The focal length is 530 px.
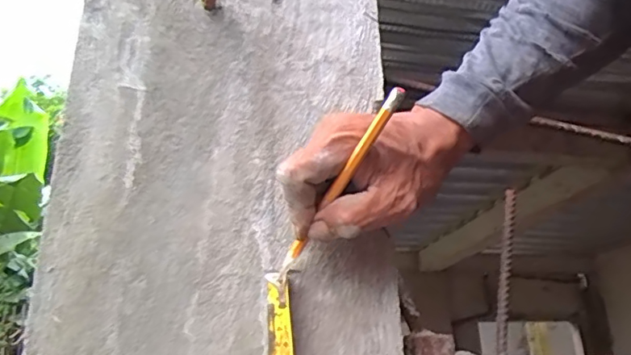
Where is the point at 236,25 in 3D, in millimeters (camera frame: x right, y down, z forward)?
(-69, -133, 467)

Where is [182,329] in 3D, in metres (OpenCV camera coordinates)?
(-0.091, 0.104, 0.366)

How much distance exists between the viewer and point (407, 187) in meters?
0.35

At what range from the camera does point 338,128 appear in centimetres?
34.9

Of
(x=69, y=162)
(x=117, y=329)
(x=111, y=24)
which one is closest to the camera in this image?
(x=117, y=329)

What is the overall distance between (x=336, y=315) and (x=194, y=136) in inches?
6.91

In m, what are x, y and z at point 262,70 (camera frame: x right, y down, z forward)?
(-0.045, -0.091, 0.454)

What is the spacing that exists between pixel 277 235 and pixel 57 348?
0.541 ft

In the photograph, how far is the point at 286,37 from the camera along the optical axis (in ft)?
1.55

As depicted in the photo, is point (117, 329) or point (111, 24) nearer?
point (117, 329)

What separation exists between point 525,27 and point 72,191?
0.35 m

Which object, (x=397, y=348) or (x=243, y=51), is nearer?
(x=397, y=348)

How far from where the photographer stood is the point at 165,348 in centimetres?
35.9

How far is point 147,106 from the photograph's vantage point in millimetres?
422

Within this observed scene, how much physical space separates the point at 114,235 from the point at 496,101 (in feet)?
0.95

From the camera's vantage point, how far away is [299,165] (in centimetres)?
34.0

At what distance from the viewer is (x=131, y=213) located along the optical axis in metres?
0.39

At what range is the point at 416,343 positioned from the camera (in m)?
0.45

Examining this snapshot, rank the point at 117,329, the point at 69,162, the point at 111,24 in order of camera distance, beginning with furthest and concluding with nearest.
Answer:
the point at 111,24
the point at 69,162
the point at 117,329

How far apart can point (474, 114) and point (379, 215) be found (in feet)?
0.34

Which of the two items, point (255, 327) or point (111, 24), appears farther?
point (111, 24)

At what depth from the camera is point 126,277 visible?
371 mm

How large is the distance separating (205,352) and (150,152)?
15.5cm
